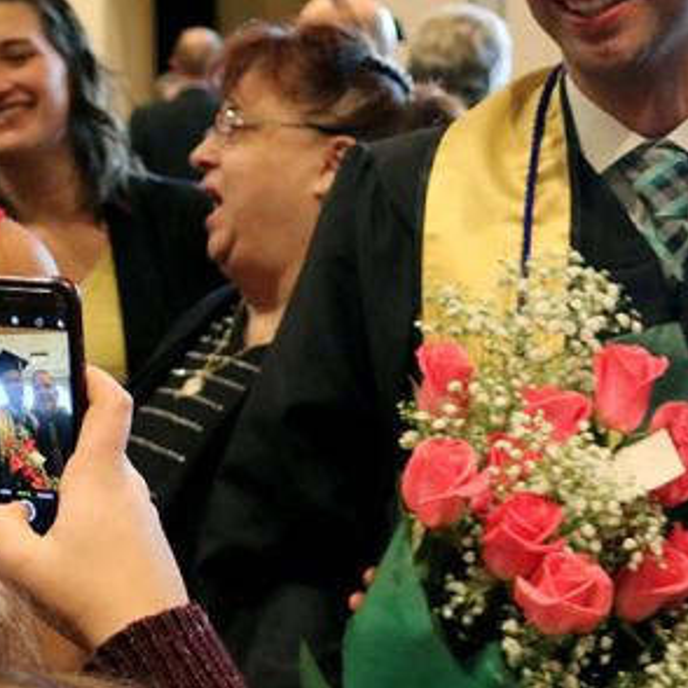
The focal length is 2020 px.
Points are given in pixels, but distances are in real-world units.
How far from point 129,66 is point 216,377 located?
9.54m

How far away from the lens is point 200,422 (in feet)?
9.19

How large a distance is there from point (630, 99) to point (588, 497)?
0.61m

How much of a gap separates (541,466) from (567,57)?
616 mm

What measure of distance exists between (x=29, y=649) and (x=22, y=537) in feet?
0.33

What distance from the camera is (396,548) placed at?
5.68ft

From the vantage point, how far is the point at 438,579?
68.3 inches

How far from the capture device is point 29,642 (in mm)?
1227

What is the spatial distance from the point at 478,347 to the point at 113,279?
198 cm

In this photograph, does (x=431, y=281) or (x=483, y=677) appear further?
(x=431, y=281)

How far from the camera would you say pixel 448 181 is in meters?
2.10

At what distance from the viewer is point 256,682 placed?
2065 millimetres

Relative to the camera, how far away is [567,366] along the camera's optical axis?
5.80 feet

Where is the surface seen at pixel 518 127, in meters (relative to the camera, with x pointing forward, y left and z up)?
(2.16, -0.19, 0.23)

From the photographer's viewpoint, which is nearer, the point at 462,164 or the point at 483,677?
the point at 483,677

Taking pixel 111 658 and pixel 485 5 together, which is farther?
pixel 485 5

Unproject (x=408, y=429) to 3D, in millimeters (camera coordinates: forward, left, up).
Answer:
(2107, -67, -89)

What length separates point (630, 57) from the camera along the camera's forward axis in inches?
81.6

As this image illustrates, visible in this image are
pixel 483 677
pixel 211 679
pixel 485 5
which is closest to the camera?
pixel 211 679

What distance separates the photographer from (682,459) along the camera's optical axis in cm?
172

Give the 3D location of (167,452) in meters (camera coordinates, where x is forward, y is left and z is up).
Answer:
(2.78, 0.24, -0.15)

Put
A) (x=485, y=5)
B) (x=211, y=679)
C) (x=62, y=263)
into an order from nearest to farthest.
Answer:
(x=211, y=679)
(x=62, y=263)
(x=485, y=5)

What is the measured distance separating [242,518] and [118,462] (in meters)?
0.82
